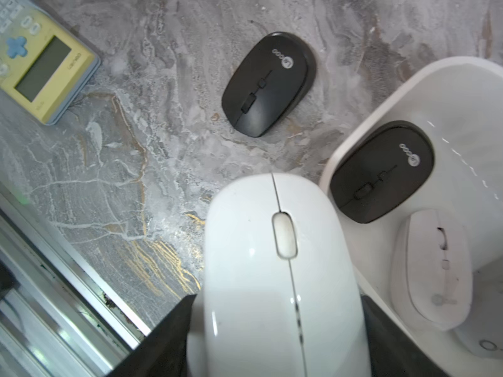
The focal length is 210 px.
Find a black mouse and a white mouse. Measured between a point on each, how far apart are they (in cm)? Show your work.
Black mouse: pixel (270, 83), depth ≈ 18.6 cm
White mouse: pixel (432, 272), depth ≈ 17.1 cm
Gap across the image ≈ 20.0 cm
Depth gap = 18.6 - 17.1 = 1.5 cm
Straight-line distance = √(gap across the image² + depth gap²) = √(20.0² + 1.5²) = 20.1 cm
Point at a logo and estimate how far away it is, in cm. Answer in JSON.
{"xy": [285, 59], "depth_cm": 18.4}
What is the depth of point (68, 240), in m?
0.206
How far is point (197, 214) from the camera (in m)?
0.207
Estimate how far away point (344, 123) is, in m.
0.211
